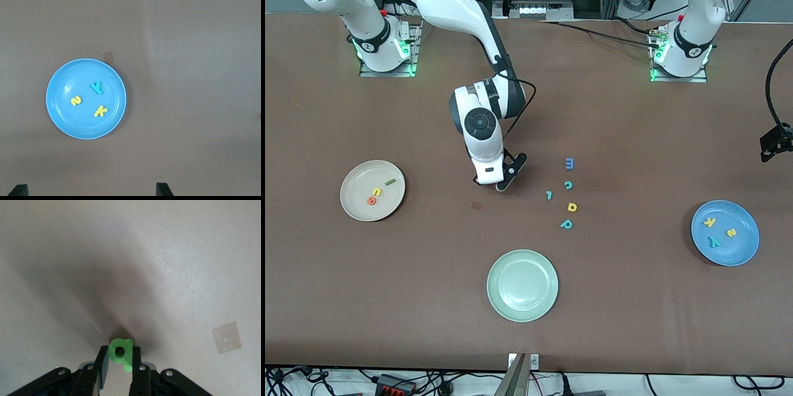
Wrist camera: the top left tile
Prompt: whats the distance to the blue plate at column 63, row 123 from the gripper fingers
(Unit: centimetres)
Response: 39.6

